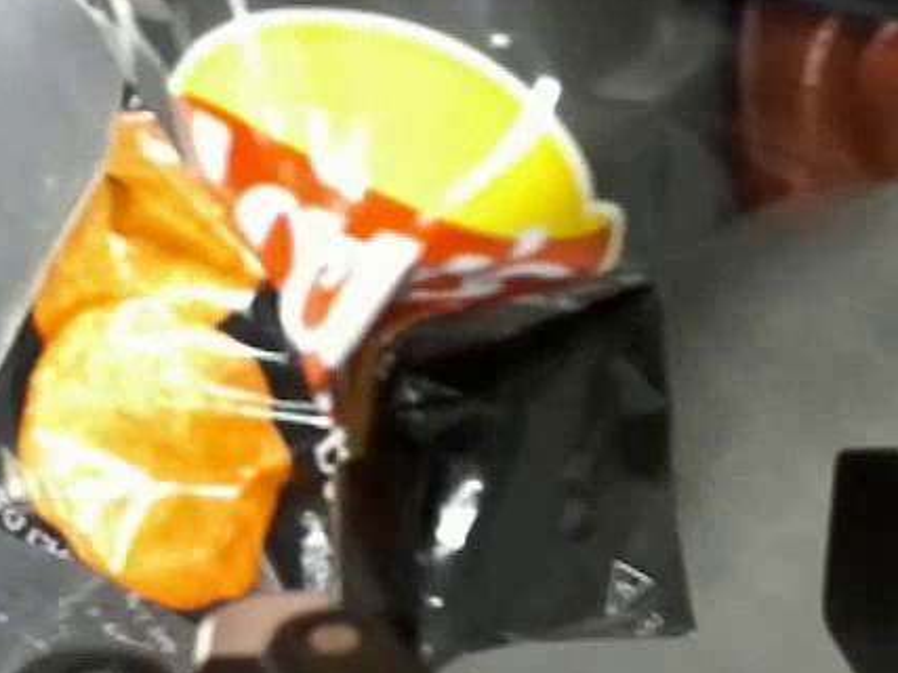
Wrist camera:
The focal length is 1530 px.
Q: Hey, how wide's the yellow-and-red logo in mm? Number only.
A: 35
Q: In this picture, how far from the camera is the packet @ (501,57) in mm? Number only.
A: 154
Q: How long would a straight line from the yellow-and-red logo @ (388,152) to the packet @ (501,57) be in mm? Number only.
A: 15
